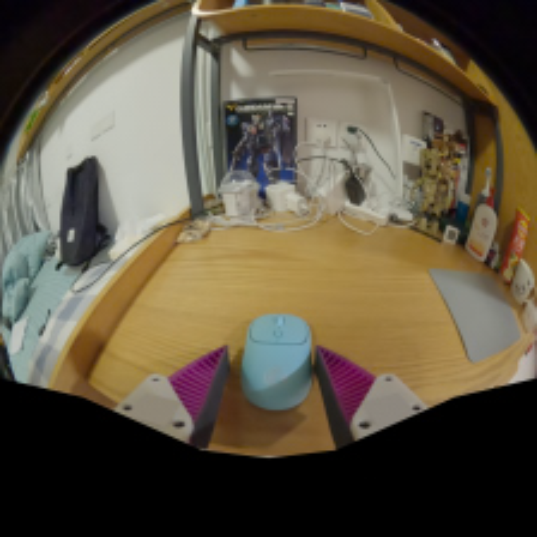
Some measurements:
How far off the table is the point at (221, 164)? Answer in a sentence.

Its height is 0.119 metres.

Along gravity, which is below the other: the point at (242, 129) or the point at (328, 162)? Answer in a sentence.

It's the point at (328, 162).

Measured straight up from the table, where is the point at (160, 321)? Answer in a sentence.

Its height is 0.000 metres.

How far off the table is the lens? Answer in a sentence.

The camera is at 0.192 metres.

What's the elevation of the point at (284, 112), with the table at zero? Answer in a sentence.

It's 0.259 metres up.

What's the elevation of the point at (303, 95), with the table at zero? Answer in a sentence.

It's 0.327 metres up.

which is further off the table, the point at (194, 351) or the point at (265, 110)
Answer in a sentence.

The point at (265, 110) is higher.

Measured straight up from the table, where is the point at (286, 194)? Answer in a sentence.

Its height is 0.048 metres.

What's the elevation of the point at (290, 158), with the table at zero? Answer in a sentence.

It's 0.130 metres up.

